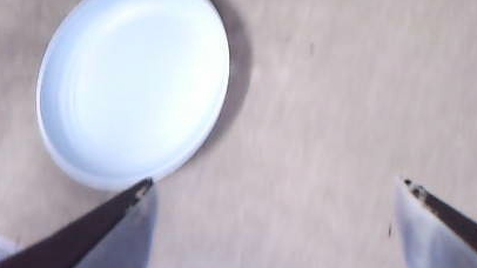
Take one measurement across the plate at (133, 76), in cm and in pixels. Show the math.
Physical size ≈ 18.7 cm
Opposite edges: (38, 82), (227, 82)
Size in pixels = 227 - 38 = 189 px
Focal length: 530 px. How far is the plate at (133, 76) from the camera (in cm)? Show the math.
Distance = focal length · physical size / size in pixels = 530 · 18.7 / 189 = 52.4 cm
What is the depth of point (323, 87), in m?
0.457
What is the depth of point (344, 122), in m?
0.443
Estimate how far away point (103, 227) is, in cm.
10.0
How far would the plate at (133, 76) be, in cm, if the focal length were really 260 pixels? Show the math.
Distance = focal length · physical size / size in pixels = 260 · 18.7 / 189 = 25.7 cm
